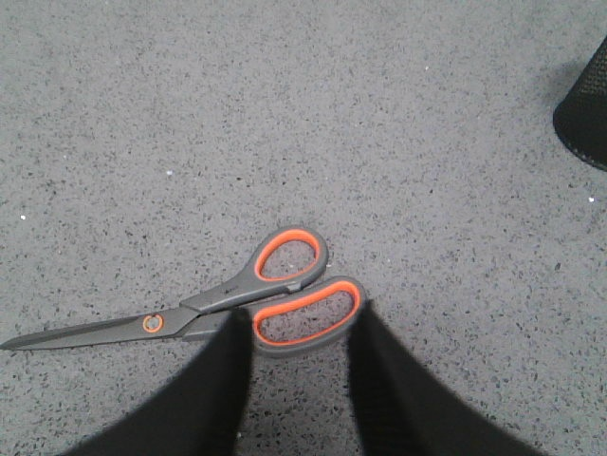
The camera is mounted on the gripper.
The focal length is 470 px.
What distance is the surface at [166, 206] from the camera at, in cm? 31.0
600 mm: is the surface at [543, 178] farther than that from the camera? no
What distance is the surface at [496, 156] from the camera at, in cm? 34.6
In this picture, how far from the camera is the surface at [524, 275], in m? 0.294
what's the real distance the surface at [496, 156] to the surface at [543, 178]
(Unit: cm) 3.5
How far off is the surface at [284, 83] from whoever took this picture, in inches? 14.9
